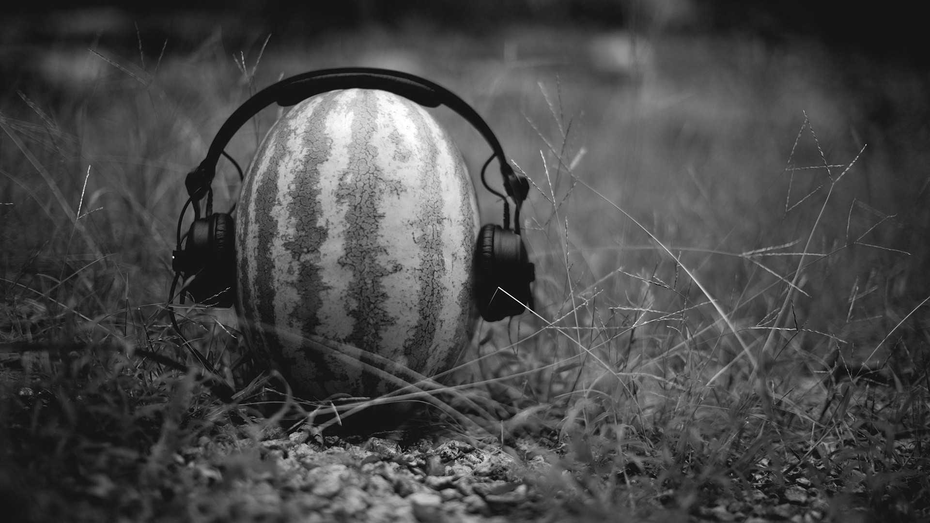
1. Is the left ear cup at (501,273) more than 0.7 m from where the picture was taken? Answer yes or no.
no
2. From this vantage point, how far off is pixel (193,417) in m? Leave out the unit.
0.460
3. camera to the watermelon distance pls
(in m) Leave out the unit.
0.445
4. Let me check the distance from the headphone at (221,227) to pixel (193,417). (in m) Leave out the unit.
0.139
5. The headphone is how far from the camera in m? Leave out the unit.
0.467
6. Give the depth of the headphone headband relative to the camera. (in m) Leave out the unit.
0.487
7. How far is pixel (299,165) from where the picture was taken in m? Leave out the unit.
0.452
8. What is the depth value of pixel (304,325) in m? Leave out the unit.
0.452
